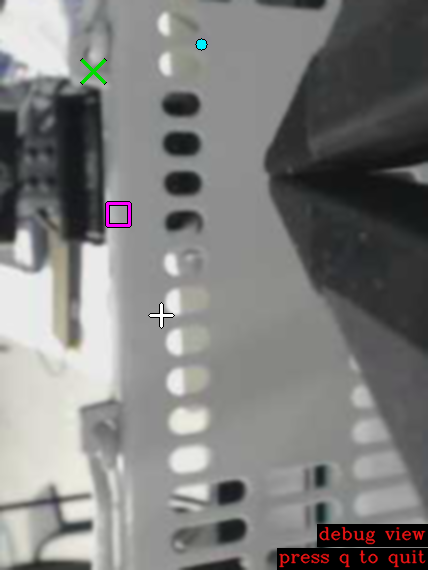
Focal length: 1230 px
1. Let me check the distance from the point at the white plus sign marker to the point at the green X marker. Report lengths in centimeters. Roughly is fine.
9
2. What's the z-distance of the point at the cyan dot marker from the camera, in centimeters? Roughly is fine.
46
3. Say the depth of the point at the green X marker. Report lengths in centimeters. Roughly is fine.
45
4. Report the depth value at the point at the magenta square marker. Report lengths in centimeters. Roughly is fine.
45
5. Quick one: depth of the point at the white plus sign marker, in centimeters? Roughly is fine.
45
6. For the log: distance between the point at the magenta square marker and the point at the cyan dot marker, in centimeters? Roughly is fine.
7
